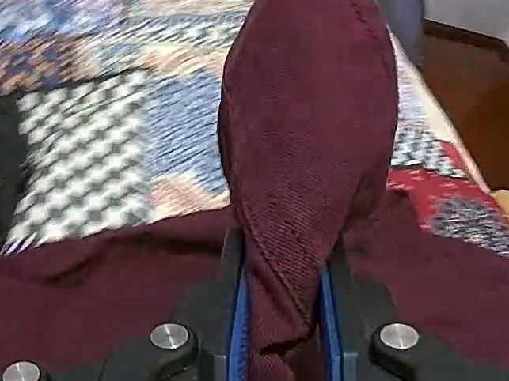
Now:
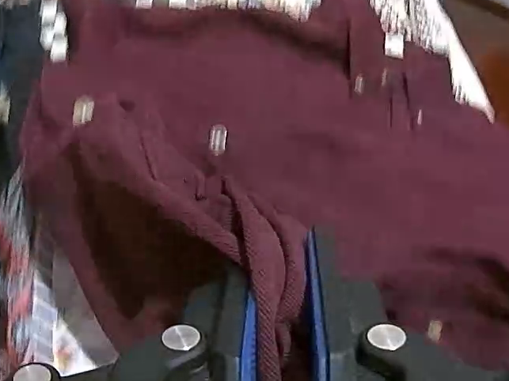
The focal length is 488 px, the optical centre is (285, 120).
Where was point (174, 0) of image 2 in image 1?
[137, 82]
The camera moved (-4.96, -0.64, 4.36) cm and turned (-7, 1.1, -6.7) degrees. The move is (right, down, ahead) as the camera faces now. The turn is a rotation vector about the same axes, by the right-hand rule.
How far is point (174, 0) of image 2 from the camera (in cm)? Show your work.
Match in image 1: (137, 82)
Lens distortion: too large to triangulate
Depth ≈ 38.9 cm
